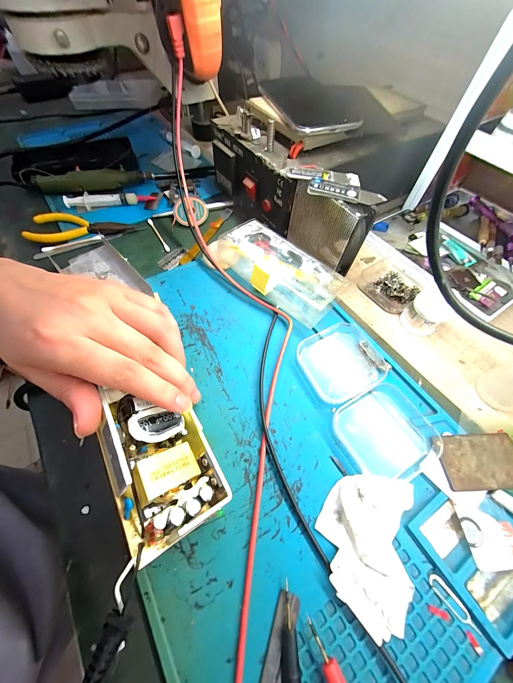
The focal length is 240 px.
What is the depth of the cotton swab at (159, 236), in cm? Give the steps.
Edge pixels: (147, 219), (169, 252)
Actual span across the line of sight: about 5.2 cm
Apparent span = sqrt((169 - 147)^2 + (252 - 219)^2) = 40 px
Distance from the camera = focal length * actual span / apparent span = 240 * 5.2 / 40 = 31.2 cm
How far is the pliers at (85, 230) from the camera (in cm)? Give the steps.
Edge pixels: (22, 231), (133, 231)
Actual span across the line of sight: about 14.4 cm
Apparent span = 133 - 22 = 111 px
Distance from the camera = focal length * actual span / apparent span = 240 * 14.4 / 111 = 31.1 cm
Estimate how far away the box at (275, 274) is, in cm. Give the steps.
Edge pixels: (218, 237), (329, 310)
Actual span across the line of sight: about 14.3 cm
Apparent span = sqrt((329 - 218)^2 + (310 - 237)^2) = 133 px
Distance from the camera = focal length * actual span / apparent span = 240 * 14.3 / 133 = 25.8 cm
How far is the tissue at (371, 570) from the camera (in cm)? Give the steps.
Edge pixels: (375, 475), (377, 645)
Actual span across the line of sight: about 11.1 cm
Apparent span = sqrt((377 - 375)^2 + (645 - 475)^2) = 170 px
Distance from the camera = focal length * actual span / apparent span = 240 * 11.1 / 170 = 15.7 cm
